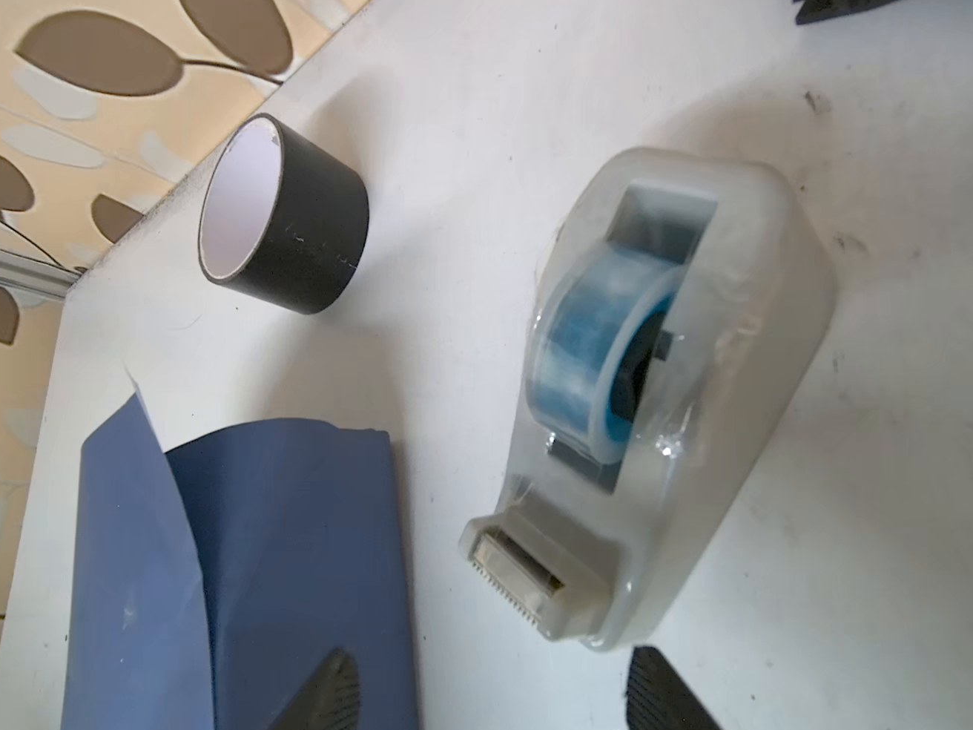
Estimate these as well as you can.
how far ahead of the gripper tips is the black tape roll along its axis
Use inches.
7.1 inches
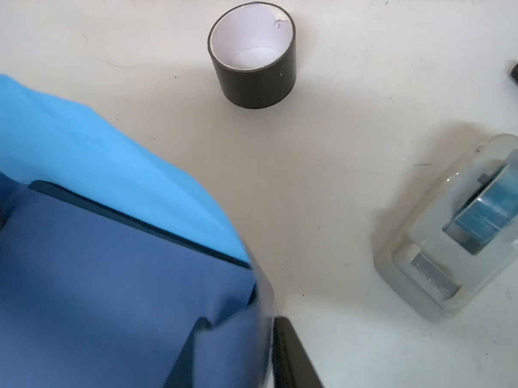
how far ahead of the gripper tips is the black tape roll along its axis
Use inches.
10.9 inches
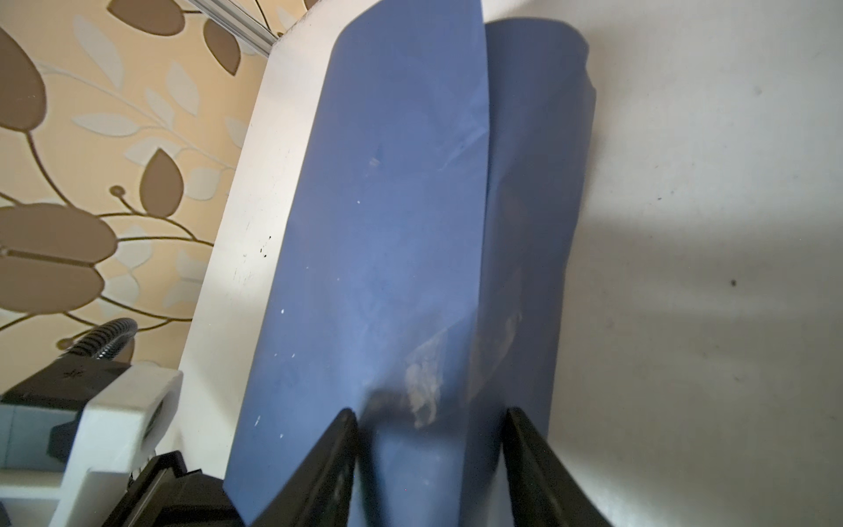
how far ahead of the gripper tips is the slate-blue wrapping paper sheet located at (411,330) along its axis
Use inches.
0.5 inches
